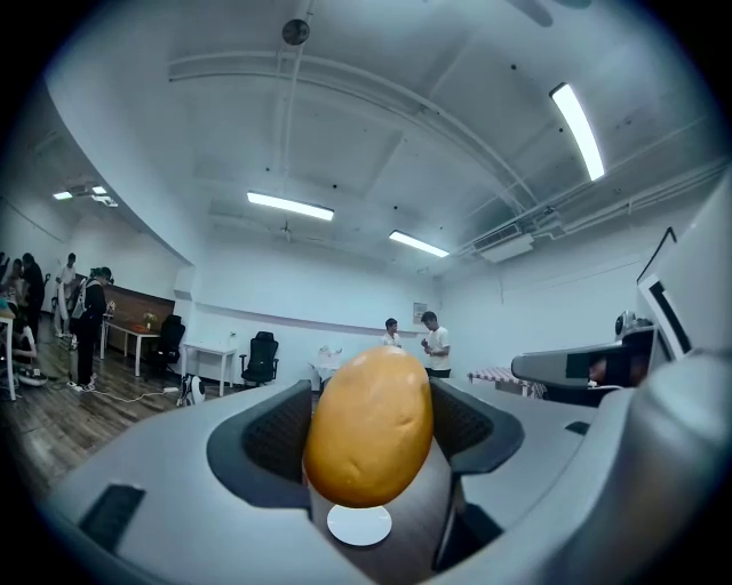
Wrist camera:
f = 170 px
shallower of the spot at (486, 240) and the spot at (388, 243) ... The spot at (486, 240).
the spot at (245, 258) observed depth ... 3.26 m.
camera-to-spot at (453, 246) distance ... 4.13 m.
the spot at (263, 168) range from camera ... 2.22 m.
